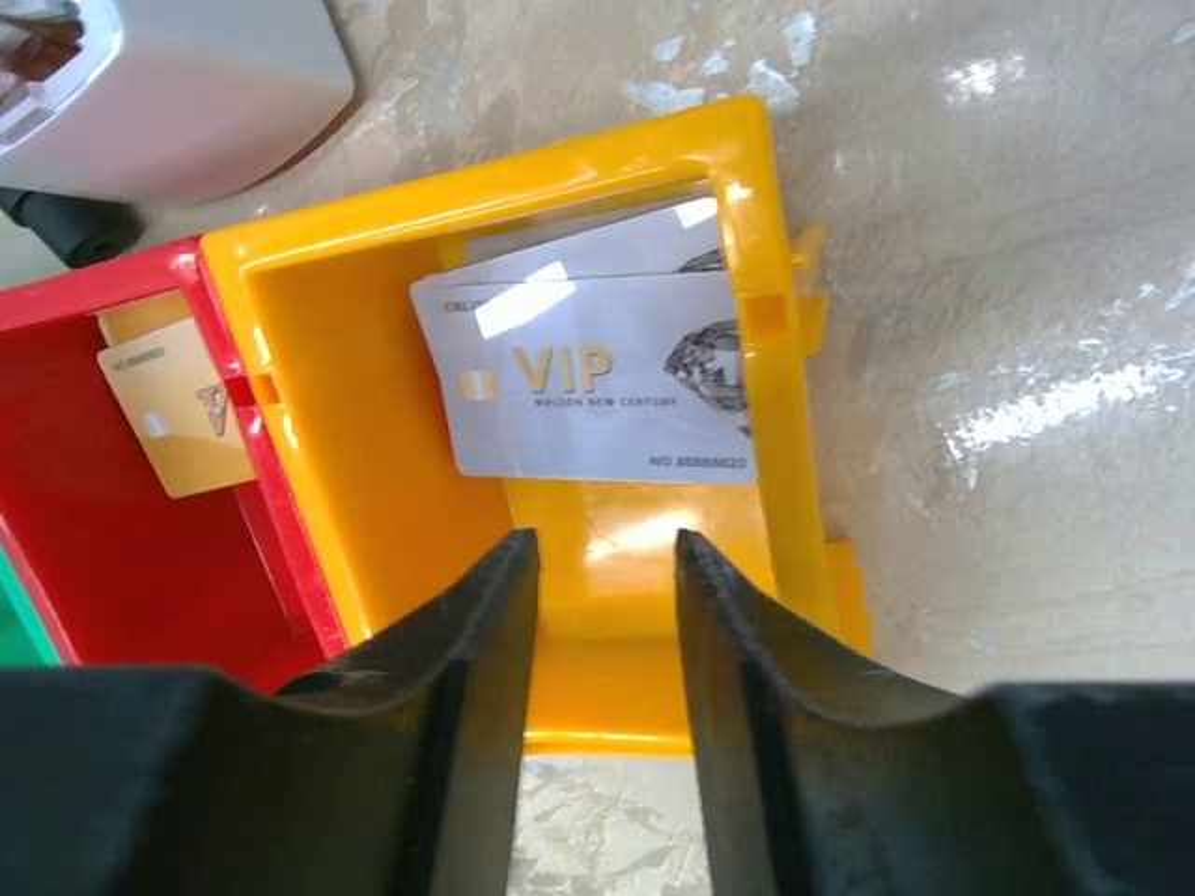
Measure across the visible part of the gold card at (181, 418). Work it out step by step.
Physical span ≈ 5.3 cm
Opposite edges: (143, 335), (214, 488)
Span in the image = √((214 - 143)² + (488 - 335)²) = 169 px
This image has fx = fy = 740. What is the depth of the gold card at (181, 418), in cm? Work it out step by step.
Depth = focal length · physical span / span in the image = 740 · 5.3 / 169 = 23.2 cm
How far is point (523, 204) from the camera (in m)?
0.13
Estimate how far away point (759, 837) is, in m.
0.07
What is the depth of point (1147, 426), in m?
0.18
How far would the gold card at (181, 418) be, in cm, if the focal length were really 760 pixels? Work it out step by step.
Depth = focal length · physical span / span in the image = 760 · 5.3 / 169 = 23.8 cm
